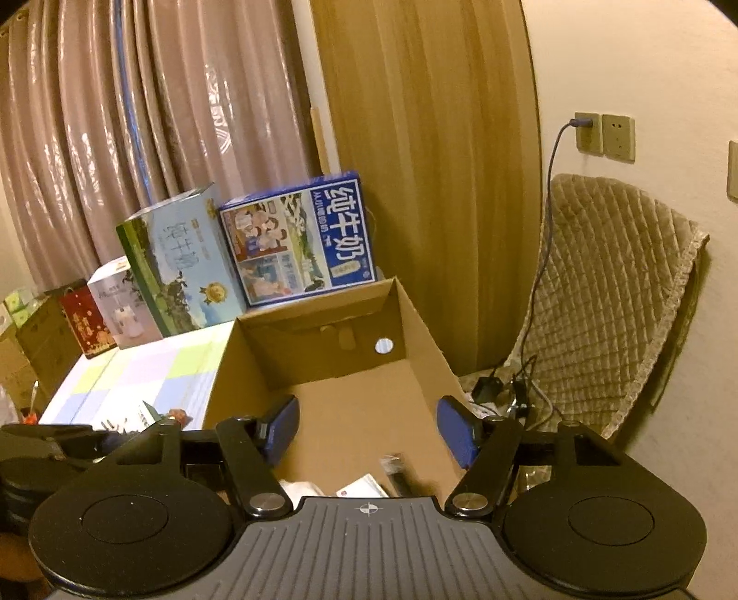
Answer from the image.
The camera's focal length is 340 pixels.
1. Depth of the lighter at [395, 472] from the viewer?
13.0 in.
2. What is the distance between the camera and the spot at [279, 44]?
41.6 in.
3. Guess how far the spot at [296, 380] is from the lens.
18.5 in.
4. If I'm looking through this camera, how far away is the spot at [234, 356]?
14.7 in.
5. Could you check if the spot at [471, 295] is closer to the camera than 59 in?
Yes.
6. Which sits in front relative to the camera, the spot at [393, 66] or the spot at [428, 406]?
The spot at [428, 406].
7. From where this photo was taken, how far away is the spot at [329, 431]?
15.7 in.
